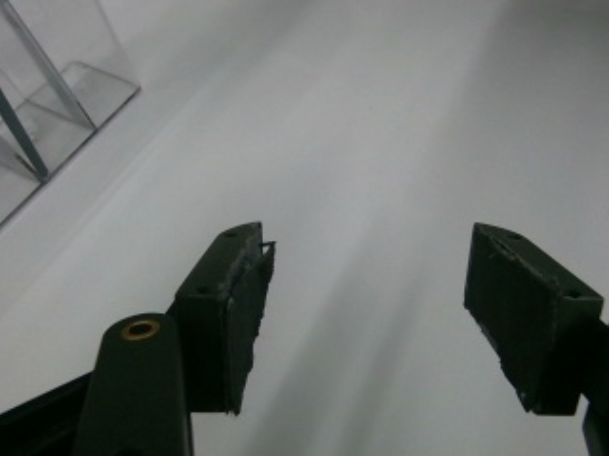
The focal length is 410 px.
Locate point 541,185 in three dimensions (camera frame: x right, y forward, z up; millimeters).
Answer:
(131, 219, 24)

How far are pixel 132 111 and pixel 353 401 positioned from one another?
0.690 feet

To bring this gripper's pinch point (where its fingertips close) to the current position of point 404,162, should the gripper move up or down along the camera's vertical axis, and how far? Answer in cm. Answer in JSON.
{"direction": "up", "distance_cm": 4.5}

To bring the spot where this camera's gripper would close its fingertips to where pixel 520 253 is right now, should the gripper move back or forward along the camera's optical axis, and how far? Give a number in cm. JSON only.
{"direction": "back", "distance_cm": 3.1}

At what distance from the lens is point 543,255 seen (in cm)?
8.2

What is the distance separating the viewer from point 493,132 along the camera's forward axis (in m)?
0.239

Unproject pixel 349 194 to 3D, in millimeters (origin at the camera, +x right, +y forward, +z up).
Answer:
(24, 222, 18)

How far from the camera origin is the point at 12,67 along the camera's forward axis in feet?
0.635

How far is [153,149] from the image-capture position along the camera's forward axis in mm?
244

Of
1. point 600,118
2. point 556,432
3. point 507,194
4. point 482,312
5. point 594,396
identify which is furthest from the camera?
point 600,118

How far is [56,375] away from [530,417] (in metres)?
0.202

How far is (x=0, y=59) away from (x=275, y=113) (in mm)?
132

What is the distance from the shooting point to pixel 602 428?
0.062m

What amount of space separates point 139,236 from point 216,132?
7.6 cm

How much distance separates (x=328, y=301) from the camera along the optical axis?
194mm

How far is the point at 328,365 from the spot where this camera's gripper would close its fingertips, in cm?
8.6

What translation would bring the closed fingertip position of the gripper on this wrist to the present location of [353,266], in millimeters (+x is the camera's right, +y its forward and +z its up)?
(7, 89, -12)

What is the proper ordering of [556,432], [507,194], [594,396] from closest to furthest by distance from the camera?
[594,396], [556,432], [507,194]

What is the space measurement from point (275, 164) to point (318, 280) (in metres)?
0.074

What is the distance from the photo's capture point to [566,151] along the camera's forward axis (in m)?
0.230

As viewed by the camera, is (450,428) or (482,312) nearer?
(482,312)

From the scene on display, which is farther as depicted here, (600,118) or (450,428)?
(600,118)

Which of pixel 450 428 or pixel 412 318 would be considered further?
pixel 412 318

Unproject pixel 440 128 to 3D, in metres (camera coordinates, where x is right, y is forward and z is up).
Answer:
(0.081, 0.242, 0.060)

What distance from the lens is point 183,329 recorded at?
0.072m

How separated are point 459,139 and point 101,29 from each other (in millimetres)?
206

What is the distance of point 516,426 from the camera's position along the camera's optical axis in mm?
163
